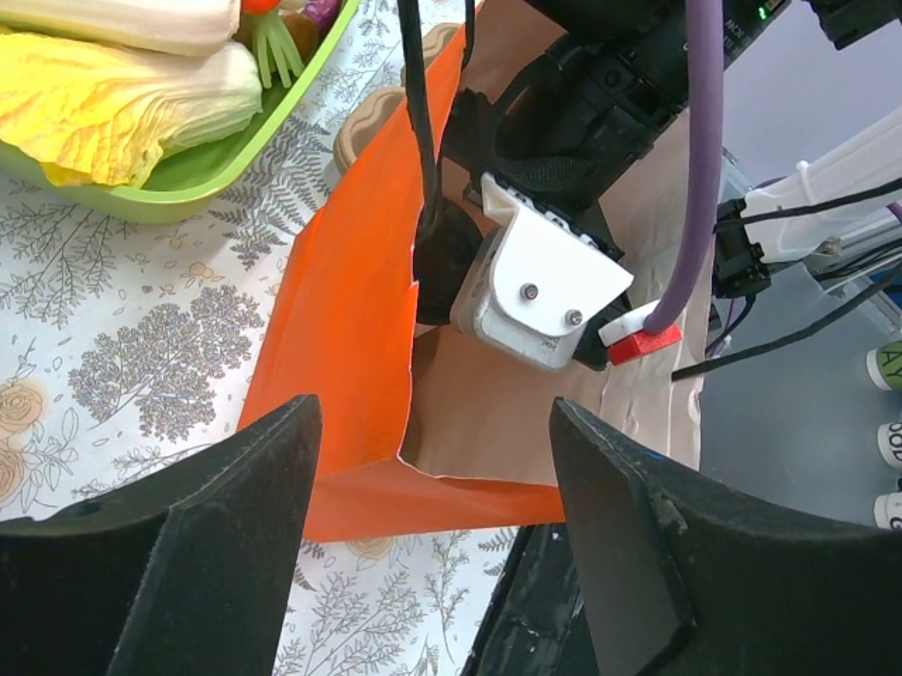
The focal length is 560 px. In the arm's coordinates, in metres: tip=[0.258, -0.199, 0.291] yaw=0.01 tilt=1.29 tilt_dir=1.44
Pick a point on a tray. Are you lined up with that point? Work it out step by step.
Tray: at (167, 197)
Going straight down, the gripper lands at: (260, 500)
Gap right in the image ≈ -0.089 m
Gap up in the image ≈ 0.162 m
Image right, in the arm's axes = (cos(yaw), sin(yaw)) = (cos(0.01), sin(0.01)) = (1.000, 0.010)
Image up, in the arm's axes = (-sin(yaw), cos(yaw)) = (-0.010, 1.000)
Move = gap right × image right + gap up × image up = -0.089 × (1.000, 0.010) + 0.162 × (-0.010, 1.000) = (-0.091, 0.161) m
New position = tip + move = (0.258, -0.199) + (-0.091, 0.161) = (0.167, -0.038) m
Distance to move = √((-0.091)² + 0.161²) = 0.185 m
Lined up (within 0.02 m)? 0.185 ≥ 0.02, so no
